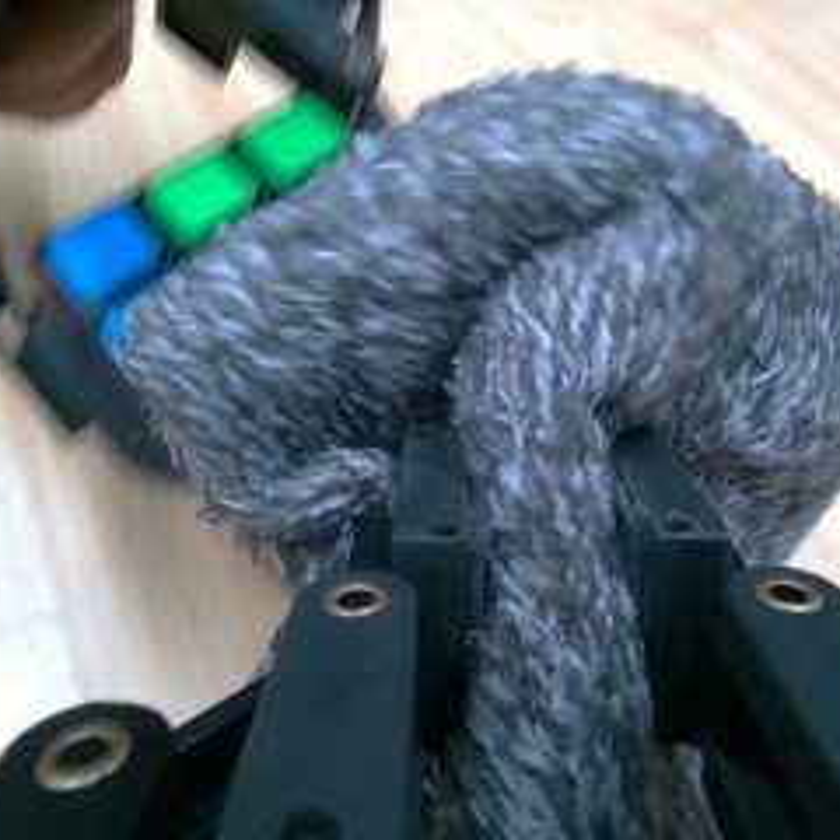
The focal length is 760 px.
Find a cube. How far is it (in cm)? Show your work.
Location: (194, 218)
Edges: (160, 223), (243, 166)
Size in the image = √((243 - 160)² + (223 - 166)²) = 101 px
Physical size ≈ 1.7 cm
Distance from the camera = focal length × physical size / size in the image = 760 × 1.7 / 101 = 12.8 cm
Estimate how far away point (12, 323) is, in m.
0.12
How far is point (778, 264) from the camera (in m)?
0.10
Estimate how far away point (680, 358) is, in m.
0.09
